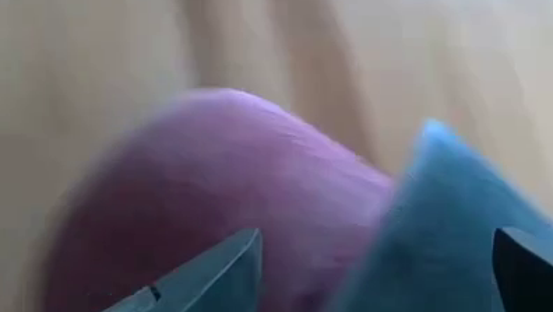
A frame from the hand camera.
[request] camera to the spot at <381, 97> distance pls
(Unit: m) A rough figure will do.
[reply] 0.24m
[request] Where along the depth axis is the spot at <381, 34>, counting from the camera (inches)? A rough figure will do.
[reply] 10in
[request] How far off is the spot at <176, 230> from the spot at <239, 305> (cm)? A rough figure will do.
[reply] 6cm
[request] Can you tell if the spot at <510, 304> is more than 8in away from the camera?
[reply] no
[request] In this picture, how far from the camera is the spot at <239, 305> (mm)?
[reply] 88mm
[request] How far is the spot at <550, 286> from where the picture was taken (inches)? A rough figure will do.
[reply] 3in
